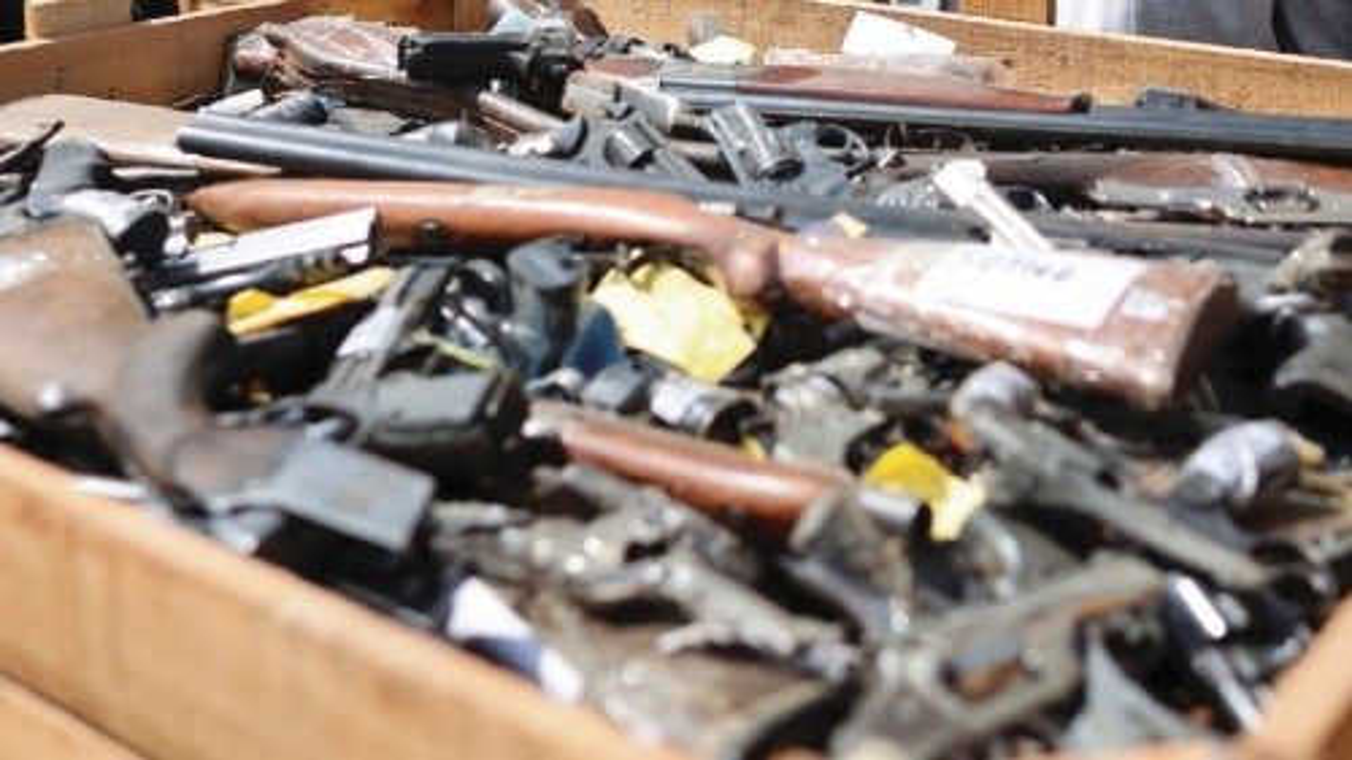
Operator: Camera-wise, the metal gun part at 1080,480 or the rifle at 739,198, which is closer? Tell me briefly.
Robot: The metal gun part.
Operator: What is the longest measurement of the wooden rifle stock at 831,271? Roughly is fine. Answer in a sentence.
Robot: That's around 0.7 metres.
